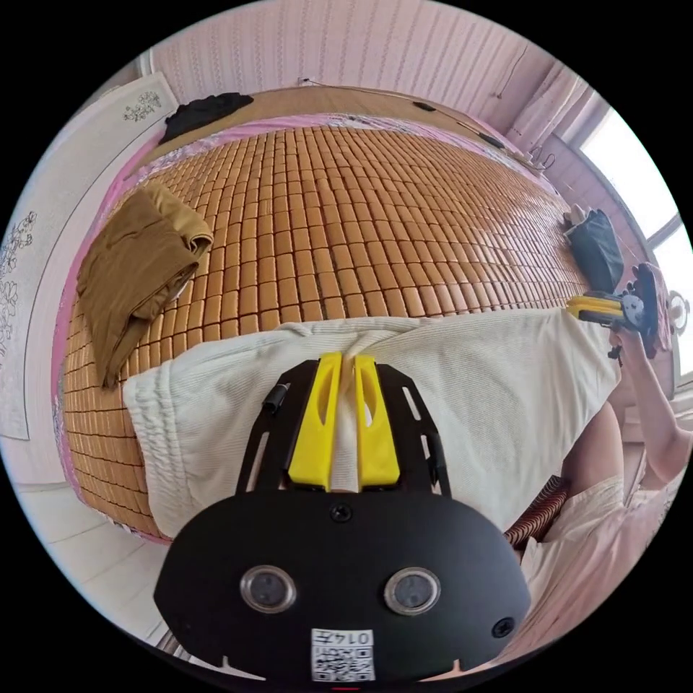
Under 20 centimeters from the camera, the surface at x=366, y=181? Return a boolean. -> False
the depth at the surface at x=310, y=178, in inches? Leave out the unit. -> 10.7
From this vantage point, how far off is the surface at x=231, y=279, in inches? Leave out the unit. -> 8.8
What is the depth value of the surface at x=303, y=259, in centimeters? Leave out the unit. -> 23.7
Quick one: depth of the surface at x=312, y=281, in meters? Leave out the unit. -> 0.230
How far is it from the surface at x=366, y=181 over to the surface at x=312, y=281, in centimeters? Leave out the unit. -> 23.8
